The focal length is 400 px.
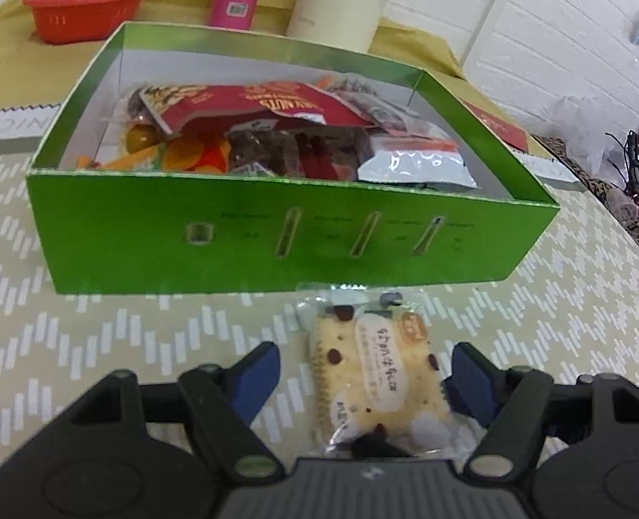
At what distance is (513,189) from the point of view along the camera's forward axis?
0.25 meters

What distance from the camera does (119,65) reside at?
0.26 metres

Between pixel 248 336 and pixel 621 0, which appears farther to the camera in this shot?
pixel 621 0

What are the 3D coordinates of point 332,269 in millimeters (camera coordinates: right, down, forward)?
(6, 5, 199)

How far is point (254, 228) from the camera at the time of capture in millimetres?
165

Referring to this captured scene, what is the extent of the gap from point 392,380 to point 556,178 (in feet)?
1.39

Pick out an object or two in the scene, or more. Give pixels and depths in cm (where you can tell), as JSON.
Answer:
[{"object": "chevron tablecloth", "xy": [13, 324]}, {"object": "green box", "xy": [283, 237], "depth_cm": 17.3}]

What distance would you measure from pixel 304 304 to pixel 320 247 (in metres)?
0.03

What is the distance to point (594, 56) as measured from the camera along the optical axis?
2.466 ft

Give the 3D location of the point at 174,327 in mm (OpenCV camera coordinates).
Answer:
(-66, 31, 173)

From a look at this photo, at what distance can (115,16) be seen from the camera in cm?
37.1

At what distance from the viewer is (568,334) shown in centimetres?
23.8

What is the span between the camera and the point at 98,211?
0.14 m

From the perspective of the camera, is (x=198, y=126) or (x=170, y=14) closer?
(x=198, y=126)

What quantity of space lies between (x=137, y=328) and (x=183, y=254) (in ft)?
0.13

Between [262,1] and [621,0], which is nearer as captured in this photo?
[262,1]

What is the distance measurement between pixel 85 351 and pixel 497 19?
2.763ft

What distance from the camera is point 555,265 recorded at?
29.5 cm
